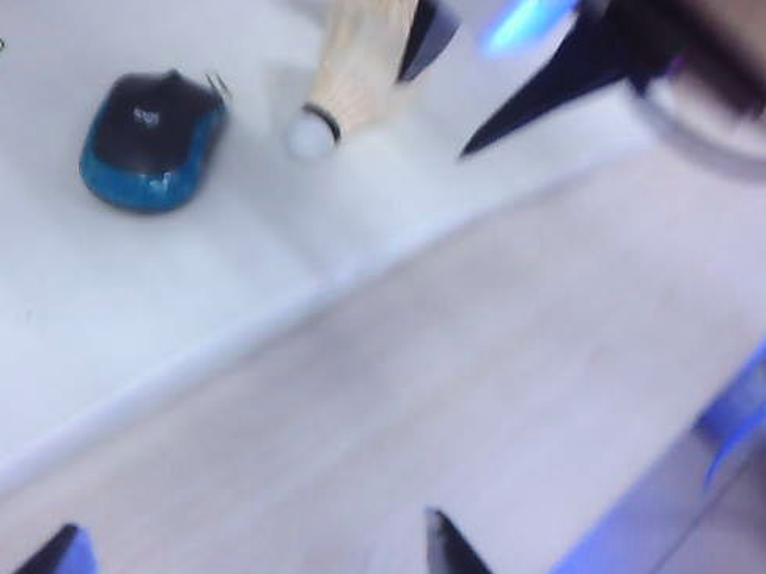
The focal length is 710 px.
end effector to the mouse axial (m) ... 0.251
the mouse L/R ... left
